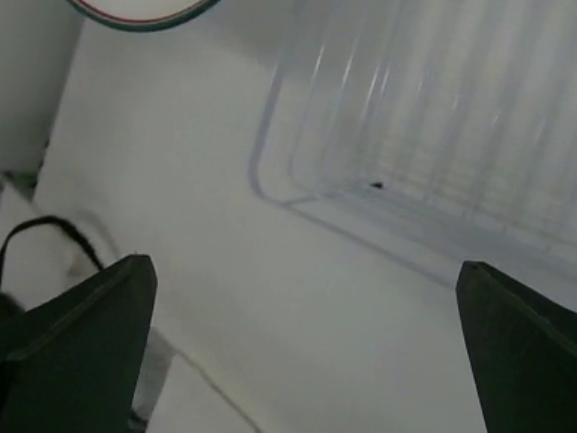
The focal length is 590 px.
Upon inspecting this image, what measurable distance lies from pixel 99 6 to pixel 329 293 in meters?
0.28

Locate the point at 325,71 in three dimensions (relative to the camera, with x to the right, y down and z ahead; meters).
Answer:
(0.031, -0.123, 0.497)

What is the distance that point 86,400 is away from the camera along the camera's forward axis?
10.9cm

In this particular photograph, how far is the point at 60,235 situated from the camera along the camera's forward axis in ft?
2.42

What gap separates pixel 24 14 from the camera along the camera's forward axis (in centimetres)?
79.2

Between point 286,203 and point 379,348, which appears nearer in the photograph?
point 379,348

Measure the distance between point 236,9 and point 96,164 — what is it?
0.852 feet

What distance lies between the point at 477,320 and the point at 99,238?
2.019ft

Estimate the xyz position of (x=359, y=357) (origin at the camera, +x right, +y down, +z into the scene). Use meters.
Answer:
(0.057, 0.111, 0.473)

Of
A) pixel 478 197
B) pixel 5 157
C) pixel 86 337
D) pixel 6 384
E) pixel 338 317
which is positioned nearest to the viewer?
pixel 6 384

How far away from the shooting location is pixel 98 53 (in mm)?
699

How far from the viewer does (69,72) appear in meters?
0.74

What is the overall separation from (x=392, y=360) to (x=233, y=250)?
0.19 m

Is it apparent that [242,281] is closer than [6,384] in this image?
No

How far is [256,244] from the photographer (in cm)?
54.2

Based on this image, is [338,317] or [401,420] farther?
[338,317]

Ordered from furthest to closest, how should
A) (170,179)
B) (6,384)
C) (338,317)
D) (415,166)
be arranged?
1. (170,179)
2. (338,317)
3. (415,166)
4. (6,384)

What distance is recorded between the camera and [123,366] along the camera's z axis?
0.427 ft

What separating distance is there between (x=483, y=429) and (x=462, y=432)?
0.02 meters

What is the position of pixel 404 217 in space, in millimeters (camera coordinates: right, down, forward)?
(89, 0, 449)

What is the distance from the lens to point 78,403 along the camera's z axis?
0.346ft

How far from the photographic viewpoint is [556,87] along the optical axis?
0.38m

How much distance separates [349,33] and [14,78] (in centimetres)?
55.4
